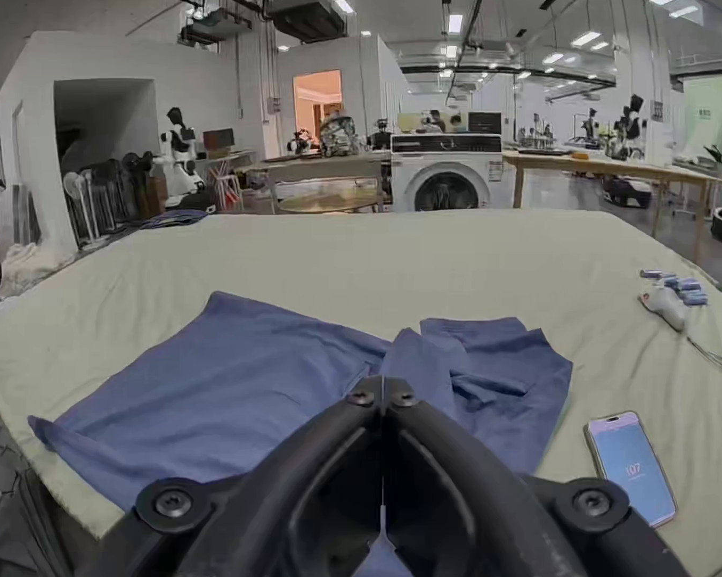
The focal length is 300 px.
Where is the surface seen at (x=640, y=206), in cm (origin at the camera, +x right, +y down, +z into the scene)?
(371.2, -95.2, 275.3)

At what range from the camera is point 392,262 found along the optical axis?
710 mm

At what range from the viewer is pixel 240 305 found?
55.2 centimetres

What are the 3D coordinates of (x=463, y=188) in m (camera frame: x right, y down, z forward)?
(0.550, -0.526, 1.491)

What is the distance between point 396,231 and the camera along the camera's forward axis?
900mm

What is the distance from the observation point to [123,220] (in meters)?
4.036

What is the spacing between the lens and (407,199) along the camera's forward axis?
5.149 feet

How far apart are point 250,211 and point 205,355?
12.964ft

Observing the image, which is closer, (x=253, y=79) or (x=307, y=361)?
(x=307, y=361)

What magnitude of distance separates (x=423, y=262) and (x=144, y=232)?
1155 mm

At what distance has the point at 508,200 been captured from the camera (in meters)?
1.491

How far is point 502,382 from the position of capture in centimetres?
32.9

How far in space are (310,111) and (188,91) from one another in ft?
9.132

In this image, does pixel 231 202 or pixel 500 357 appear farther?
pixel 231 202

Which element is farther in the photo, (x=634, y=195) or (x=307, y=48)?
(x=307, y=48)

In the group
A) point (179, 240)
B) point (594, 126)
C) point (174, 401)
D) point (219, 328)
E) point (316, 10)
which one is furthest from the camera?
point (594, 126)

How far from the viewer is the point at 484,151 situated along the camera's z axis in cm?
133.7

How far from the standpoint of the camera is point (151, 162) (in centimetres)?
360.1

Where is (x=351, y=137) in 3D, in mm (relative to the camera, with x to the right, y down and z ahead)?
(-67, -907, 1668)

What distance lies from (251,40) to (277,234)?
6437 mm

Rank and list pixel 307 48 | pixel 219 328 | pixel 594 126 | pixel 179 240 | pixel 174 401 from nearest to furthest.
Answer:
pixel 174 401, pixel 219 328, pixel 179 240, pixel 594 126, pixel 307 48

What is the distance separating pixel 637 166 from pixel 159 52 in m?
6.459

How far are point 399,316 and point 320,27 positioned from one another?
6.303 meters
